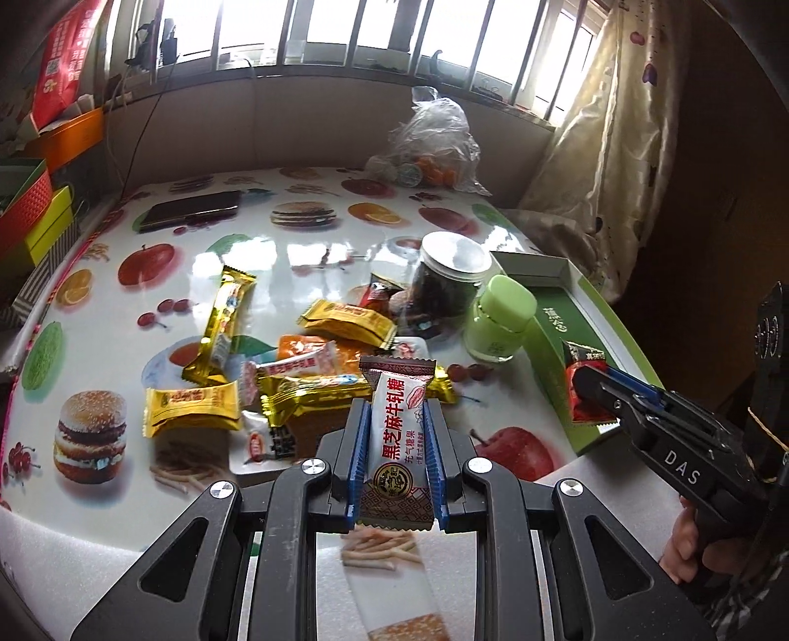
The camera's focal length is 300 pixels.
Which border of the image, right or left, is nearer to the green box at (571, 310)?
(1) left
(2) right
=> (2) right
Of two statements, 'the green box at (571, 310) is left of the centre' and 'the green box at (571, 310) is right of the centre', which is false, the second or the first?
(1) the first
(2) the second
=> (1) the first
